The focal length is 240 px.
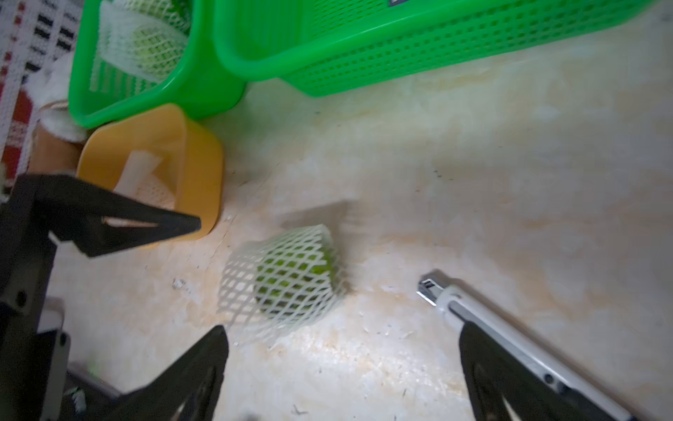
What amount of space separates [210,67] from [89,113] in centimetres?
21.1

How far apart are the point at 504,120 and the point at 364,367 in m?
0.238

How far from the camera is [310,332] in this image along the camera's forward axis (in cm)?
24.2

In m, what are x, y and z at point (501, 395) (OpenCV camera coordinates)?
(0.053, 0.058, 0.078)

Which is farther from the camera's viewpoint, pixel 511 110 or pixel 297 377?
pixel 297 377

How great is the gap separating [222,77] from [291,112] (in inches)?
3.54

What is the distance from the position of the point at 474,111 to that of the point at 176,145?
407 mm

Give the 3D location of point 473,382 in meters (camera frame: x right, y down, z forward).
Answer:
(0.051, 0.063, 0.090)

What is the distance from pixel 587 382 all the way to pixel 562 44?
9.22 inches

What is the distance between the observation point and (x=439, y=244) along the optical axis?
207mm

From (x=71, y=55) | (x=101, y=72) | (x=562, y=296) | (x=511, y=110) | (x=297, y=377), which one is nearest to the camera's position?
(x=562, y=296)

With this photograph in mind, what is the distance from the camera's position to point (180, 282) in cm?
32.8

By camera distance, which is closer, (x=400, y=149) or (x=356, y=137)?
(x=400, y=149)

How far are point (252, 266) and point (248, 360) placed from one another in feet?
0.426

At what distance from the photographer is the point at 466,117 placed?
213 millimetres

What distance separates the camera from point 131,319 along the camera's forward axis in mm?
358

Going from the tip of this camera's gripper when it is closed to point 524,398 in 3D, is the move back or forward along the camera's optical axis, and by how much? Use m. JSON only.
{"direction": "back", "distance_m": 0.030}

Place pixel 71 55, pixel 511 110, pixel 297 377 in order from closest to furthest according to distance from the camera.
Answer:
pixel 511 110 < pixel 297 377 < pixel 71 55

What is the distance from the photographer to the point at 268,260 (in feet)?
0.667

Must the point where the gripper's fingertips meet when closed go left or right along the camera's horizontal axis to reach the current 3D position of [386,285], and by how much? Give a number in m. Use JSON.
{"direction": "right", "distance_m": 0.044}

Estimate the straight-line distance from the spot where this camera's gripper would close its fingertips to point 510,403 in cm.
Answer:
5.7

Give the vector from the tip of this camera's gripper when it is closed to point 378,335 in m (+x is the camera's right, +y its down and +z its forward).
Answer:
(0.036, 0.059, 0.121)

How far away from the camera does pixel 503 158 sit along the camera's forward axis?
0.197 meters

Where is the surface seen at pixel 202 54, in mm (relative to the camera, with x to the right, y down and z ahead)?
(-138, -144, 238)

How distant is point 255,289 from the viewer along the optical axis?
0.199 meters

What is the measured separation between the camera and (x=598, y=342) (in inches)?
6.28

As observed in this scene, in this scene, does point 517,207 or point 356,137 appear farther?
point 356,137
